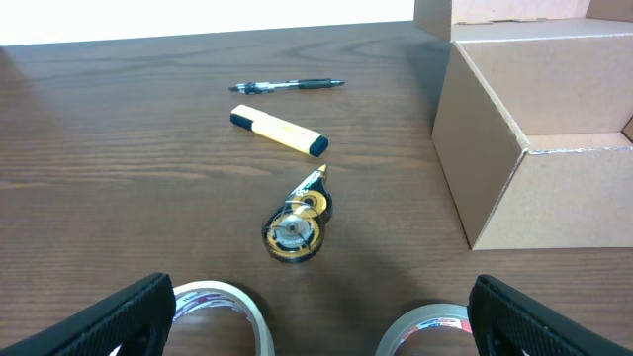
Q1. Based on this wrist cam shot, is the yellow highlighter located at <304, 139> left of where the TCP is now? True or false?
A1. true

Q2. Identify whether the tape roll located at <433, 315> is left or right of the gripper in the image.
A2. Right, as far as I can tell.

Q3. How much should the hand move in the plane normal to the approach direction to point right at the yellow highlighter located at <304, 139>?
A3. Move the gripper 1.5cm left and 3.3cm down.

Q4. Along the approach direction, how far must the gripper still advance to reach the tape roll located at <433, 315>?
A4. Looks like 7.2cm.

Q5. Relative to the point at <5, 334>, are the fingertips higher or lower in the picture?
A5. In the picture, the fingertips appear higher than the point at <5, 334>.

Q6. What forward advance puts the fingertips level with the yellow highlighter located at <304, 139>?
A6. I'd say 23.0cm.

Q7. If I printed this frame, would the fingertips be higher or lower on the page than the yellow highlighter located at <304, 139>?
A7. In the frame, the fingertips appear lower than the yellow highlighter located at <304, 139>.

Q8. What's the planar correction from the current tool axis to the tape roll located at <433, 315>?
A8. It's 7.3cm right and 9.4cm down in the gripper's frame.

